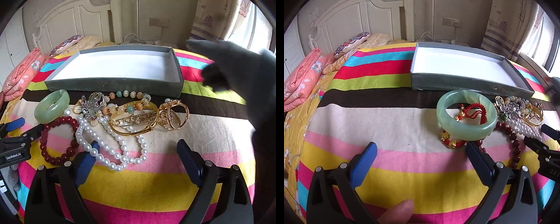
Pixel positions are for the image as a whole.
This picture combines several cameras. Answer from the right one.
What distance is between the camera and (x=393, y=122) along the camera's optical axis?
0.132m

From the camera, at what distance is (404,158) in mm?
105

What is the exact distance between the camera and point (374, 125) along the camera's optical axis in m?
0.130

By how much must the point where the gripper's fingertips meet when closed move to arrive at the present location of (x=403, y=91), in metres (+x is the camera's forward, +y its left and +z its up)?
(0.035, 0.028, 0.070)

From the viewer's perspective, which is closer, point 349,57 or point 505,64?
point 505,64

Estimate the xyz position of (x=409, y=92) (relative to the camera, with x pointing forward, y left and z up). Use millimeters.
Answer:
(164, 19, 34)

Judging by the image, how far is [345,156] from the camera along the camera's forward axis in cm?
10.0

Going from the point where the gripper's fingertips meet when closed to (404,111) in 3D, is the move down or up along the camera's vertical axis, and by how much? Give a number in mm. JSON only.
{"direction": "up", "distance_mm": 37}

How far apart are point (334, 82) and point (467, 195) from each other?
0.331 m

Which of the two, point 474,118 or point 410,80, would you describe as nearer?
point 474,118

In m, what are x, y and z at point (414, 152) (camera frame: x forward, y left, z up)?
(0.110, 0.008, -0.042)

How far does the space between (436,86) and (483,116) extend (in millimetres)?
81

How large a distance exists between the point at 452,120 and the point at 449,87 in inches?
2.84

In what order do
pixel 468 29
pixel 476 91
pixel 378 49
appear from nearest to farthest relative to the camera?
1. pixel 476 91
2. pixel 378 49
3. pixel 468 29

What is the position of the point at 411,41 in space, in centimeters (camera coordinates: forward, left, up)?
(82.4, 9.6, 66.7)

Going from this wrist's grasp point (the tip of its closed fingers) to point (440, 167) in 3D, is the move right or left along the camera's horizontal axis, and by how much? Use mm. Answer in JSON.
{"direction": "right", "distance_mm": 19}

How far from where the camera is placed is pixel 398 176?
0.094 meters

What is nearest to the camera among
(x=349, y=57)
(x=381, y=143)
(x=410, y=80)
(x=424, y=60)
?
(x=381, y=143)

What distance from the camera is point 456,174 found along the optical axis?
9.4 cm

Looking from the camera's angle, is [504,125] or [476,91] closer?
[504,125]

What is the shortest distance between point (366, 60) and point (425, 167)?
31.4 cm

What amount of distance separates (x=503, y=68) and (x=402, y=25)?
3.005ft

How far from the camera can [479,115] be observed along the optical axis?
0.444 feet

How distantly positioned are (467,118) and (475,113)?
0.051ft

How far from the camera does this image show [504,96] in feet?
0.521

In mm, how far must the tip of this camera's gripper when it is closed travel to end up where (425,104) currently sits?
51

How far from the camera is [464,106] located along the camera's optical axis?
14.3cm
